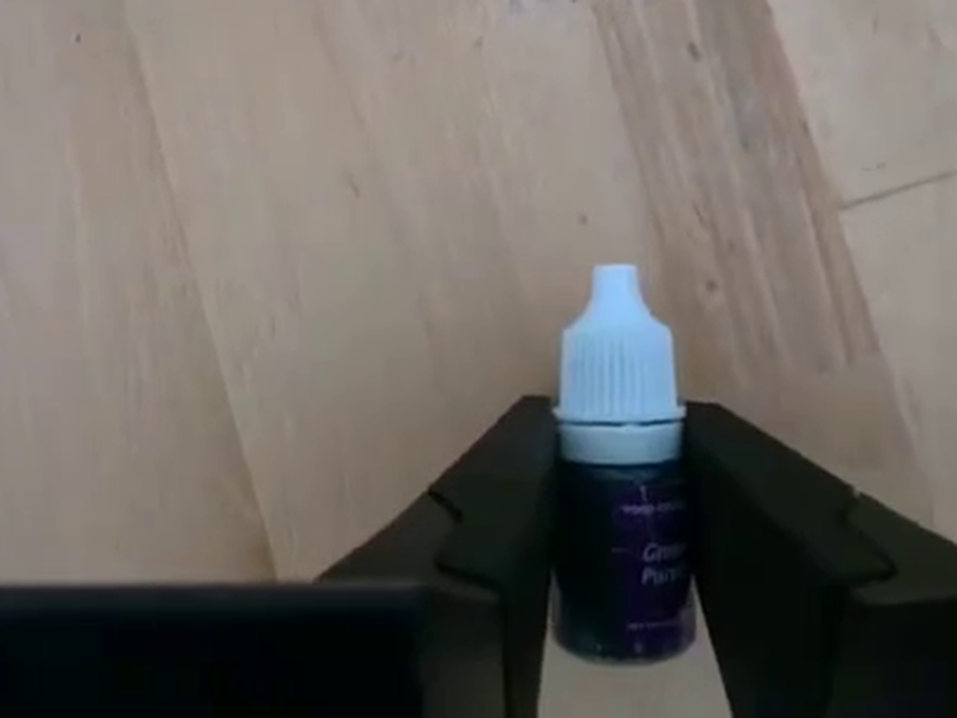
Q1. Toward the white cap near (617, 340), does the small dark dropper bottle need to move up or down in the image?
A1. up

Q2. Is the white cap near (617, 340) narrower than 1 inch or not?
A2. yes

